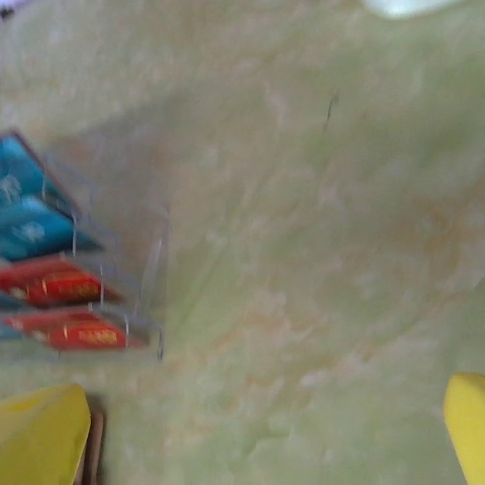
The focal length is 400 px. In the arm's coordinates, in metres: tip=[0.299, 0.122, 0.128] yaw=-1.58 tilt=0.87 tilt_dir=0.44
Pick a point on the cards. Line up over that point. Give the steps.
Cards: at (22, 253)
Going straight down, the gripper lands at: (375, 385)
Gap right in the image ~ -0.194 m
Gap up in the image ~ 0.080 m
Image right, in the arm's axes = (cos(yaw), sin(yaw)) = (cos(-1.58), sin(-1.58)) = (-0.009, -1.000)
Image up, in the arm's axes = (-sin(yaw), cos(yaw)) = (1.000, -0.009)
Move = gap right * image right + gap up * image up = -0.194 * (-0.009, -1.000) + 0.080 * (1.000, -0.009) = (0.082, 0.193) m
Goal = tip + move = (0.299, 0.122) + (0.082, 0.193) = (0.381, 0.315) m
Distance to move = sqrt(0.082**2 + 0.193**2) = 0.210 m
Lined up before the move (within 0.02 m)? 0.210 >= 0.02, so no
